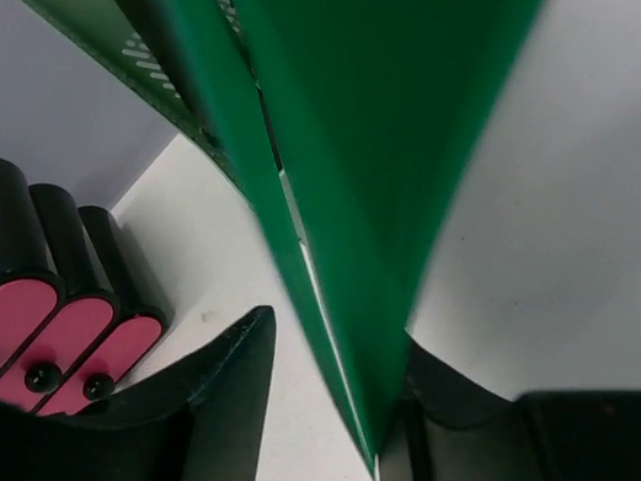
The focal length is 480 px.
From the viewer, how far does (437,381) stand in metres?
0.09

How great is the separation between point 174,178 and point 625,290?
508mm

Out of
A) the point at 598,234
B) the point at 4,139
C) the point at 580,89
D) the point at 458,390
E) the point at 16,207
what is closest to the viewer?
the point at 458,390

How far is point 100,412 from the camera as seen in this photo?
2.76 inches

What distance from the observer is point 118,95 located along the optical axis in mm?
615

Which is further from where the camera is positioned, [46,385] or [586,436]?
[46,385]

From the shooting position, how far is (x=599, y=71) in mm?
388

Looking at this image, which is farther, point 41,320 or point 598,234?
point 41,320

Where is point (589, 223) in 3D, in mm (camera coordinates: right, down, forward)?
(199, -13, 347)

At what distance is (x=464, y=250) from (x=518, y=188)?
6.6 cm

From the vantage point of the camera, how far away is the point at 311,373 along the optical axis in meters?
0.41

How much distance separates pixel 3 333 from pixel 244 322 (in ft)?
1.24

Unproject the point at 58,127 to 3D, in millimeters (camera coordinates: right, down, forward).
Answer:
(-318, -137, 598)

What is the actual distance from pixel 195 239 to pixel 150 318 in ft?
0.35

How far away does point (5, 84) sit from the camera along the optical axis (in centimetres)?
54.3

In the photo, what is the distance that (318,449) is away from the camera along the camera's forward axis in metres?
0.39

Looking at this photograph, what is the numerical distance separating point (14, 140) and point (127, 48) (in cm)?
19.1

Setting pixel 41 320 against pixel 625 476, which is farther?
pixel 41 320

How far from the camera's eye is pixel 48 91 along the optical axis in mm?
570

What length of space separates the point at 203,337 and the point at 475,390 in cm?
44.3

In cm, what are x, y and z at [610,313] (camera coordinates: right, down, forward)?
(19.8, 4.9, 31.7)

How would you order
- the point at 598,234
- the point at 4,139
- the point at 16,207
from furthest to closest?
the point at 4,139 → the point at 16,207 → the point at 598,234

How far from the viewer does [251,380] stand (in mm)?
116
